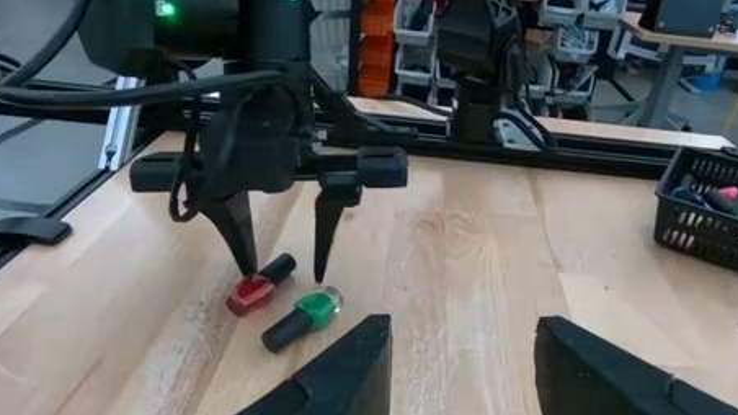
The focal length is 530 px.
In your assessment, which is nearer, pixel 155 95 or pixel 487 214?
pixel 155 95

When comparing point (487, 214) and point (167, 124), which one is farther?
point (167, 124)

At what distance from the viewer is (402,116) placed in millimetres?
665

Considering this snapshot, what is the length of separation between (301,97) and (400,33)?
233.2cm

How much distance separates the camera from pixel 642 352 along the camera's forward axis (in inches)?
13.59

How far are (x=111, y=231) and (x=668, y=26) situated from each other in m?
2.078

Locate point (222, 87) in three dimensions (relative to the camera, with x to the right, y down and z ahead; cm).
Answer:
(-7.8, -6.5, 29.8)

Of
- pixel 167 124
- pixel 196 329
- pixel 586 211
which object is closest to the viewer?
pixel 196 329

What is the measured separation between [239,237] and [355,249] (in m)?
0.104

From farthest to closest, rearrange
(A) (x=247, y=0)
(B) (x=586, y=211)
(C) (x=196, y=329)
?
1. (B) (x=586, y=211)
2. (C) (x=196, y=329)
3. (A) (x=247, y=0)

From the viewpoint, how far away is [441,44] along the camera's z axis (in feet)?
1.824

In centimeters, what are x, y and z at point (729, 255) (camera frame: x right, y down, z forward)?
(31.0, 4.1, 42.7)

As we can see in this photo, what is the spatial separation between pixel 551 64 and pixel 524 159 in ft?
5.543

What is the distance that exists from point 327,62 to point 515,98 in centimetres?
218.5

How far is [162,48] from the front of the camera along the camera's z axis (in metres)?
0.279

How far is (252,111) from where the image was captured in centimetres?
31.3

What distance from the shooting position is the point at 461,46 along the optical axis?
0.544 meters

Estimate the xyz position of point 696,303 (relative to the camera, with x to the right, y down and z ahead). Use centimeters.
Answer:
(26.1, 7.6, 39.5)

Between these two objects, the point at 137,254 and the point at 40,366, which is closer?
the point at 40,366

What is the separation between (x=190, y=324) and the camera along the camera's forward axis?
0.356 m

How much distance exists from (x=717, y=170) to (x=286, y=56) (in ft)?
1.535

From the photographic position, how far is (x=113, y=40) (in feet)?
0.892

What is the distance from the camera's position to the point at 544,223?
0.493 meters
